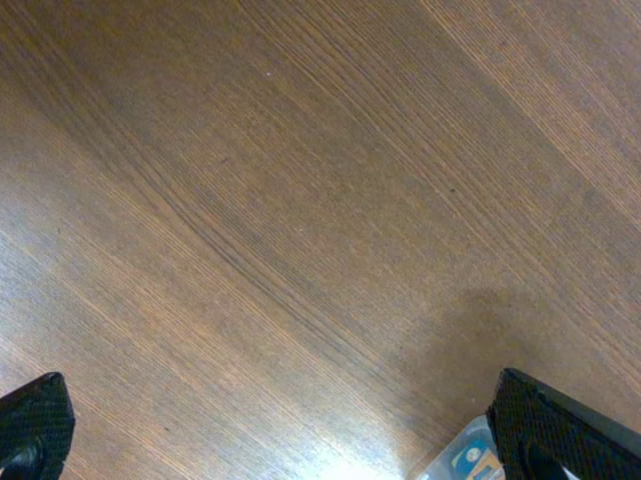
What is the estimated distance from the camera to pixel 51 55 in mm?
334

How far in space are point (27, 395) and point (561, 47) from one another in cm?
45.4

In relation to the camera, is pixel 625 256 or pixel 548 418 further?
pixel 625 256

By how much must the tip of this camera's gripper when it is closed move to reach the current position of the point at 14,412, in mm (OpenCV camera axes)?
(-45, -4, -24)

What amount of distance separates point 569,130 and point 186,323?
0.379m

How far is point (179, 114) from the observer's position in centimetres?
35.3

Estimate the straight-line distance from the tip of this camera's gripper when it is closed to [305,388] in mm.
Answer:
316

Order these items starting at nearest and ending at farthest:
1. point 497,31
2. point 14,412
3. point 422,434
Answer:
1. point 14,412
2. point 497,31
3. point 422,434

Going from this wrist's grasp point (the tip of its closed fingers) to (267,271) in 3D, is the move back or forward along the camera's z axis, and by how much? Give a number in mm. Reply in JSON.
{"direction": "forward", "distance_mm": 283}

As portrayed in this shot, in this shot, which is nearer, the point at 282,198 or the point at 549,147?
the point at 282,198

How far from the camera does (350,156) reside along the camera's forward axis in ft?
1.233

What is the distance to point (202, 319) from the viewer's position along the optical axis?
1.229 ft

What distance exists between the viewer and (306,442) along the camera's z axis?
400 mm

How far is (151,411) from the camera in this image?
378mm

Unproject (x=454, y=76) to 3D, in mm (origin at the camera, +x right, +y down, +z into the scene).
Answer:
(114, -140, 380)

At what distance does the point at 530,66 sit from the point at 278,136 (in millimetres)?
227

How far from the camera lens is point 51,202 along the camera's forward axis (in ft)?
1.136

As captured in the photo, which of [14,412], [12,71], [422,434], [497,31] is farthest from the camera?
[422,434]

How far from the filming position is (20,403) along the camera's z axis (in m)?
0.074

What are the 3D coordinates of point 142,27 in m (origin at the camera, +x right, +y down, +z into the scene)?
(-0.146, -0.174, 0.342)

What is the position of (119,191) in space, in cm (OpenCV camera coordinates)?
(-17.0, -4.1, 35.3)

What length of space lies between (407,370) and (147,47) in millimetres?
360

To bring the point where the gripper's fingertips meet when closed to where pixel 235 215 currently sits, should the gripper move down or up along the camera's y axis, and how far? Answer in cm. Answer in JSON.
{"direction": "up", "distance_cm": 5.5}

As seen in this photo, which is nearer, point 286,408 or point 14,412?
point 14,412

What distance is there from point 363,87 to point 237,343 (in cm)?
24.8

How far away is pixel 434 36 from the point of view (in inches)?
14.74

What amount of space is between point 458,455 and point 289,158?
0.318 meters
